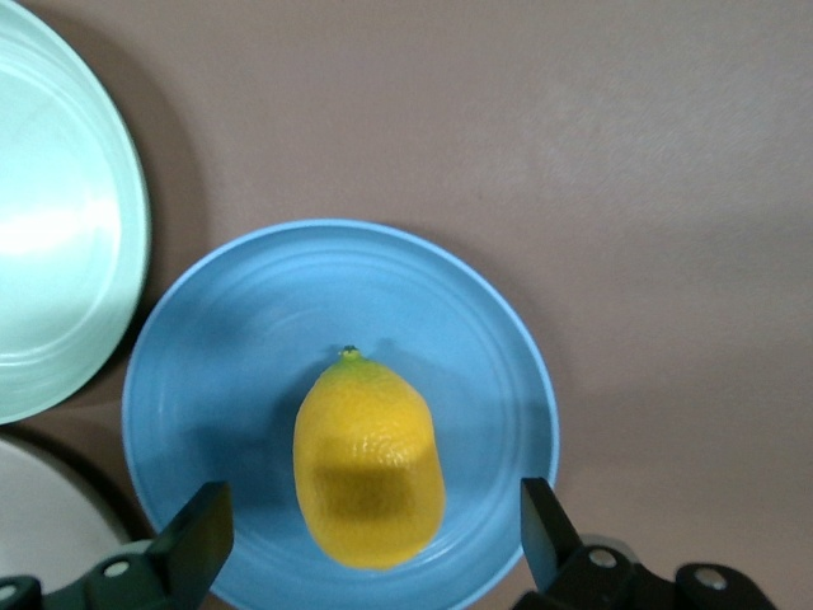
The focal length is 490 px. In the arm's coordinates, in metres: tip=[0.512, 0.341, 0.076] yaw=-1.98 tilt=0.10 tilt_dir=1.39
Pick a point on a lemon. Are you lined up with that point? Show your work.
Lemon: at (369, 460)
Spot straight below the gripper: (382, 469)
Offset right in the image: about -0.005 m
Offset up in the image: about 0.003 m
Image right, in the arm's axes = (cos(yaw), sin(yaw)) = (cos(-1.98), sin(-1.98)) = (-0.398, -0.917)
Image up, in the arm's axes = (-sin(yaw), cos(yaw)) = (0.917, -0.398)
Move = offset right * image right + offset up * image up = -0.005 * (-0.398, -0.917) + 0.003 * (0.917, -0.398) = (0.005, 0.003) m
Target = tip + move = (0.512, 0.341) + (0.005, 0.003) = (0.517, 0.344) m
Distance to move = sqrt(0.005^2 + 0.003^2) = 0.006 m
Lined up (within 0.02 m)? 0.006 < 0.02, so yes
